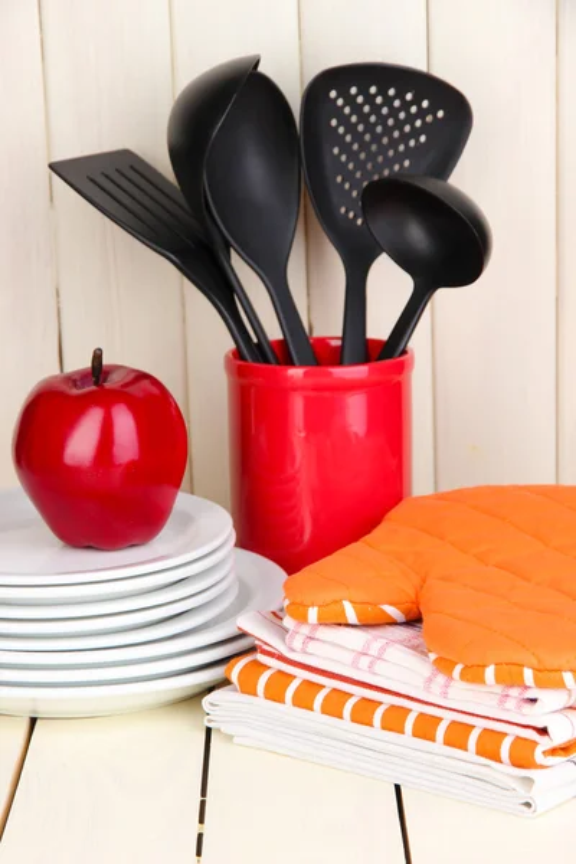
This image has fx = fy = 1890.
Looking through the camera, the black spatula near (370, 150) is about 102.7 cm away.
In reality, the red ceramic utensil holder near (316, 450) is 10.2 cm wide.
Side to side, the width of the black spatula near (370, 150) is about 8.2 cm.
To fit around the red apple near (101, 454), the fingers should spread 8.2 cm.
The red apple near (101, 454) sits 88.9 cm from the camera.
